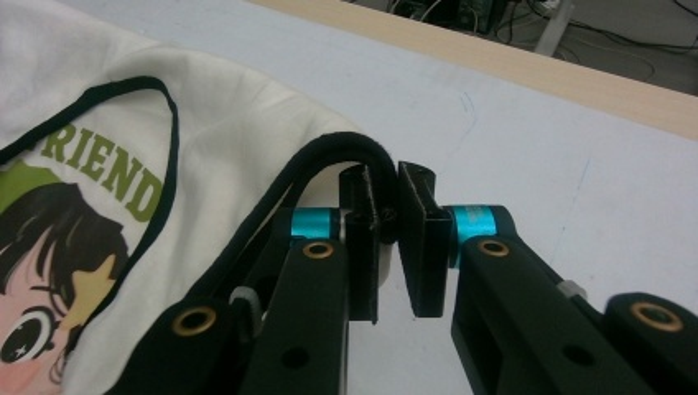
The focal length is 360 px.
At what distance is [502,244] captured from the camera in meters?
0.073

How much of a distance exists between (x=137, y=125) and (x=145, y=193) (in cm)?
4.4

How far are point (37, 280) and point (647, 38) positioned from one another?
77.31 inches

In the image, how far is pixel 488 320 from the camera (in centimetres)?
6.2

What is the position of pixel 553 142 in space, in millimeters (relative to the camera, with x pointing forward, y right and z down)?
(224, 129, -34)

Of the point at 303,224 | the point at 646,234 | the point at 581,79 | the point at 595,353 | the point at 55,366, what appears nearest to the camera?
the point at 595,353

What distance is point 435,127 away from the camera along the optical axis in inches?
9.40

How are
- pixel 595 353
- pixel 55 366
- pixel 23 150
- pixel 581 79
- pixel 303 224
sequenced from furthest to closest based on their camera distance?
pixel 581 79 → pixel 23 150 → pixel 55 366 → pixel 303 224 → pixel 595 353

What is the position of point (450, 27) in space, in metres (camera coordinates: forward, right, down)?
(1.497, 0.428, -0.714)

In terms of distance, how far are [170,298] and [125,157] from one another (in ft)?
0.295

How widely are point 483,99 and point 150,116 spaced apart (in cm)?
21.6

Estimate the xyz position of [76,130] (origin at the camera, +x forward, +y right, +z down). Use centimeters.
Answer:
(22.4, -17.2, -4.2)

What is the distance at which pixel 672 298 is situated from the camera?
161mm

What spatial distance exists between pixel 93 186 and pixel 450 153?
0.216 meters

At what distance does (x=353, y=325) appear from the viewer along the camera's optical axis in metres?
0.166

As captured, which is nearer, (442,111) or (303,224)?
(303,224)

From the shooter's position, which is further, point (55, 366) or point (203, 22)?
point (203, 22)

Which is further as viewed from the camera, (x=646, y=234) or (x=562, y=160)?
(x=562, y=160)

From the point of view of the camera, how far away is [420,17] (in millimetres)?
1468

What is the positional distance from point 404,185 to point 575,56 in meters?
1.636

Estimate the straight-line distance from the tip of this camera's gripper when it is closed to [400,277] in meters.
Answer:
0.076

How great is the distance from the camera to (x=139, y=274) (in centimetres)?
18.1

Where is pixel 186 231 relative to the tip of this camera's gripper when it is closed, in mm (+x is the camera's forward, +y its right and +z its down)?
(62, -88, 10)

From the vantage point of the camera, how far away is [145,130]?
20.4 centimetres

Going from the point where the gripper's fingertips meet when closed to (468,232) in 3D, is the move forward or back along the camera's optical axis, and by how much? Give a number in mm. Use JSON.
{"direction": "back", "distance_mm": 30}

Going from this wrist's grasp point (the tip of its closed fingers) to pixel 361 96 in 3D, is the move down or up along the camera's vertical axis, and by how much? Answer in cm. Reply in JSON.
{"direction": "up", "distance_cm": 8.1}

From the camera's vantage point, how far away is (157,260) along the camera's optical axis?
0.181 metres
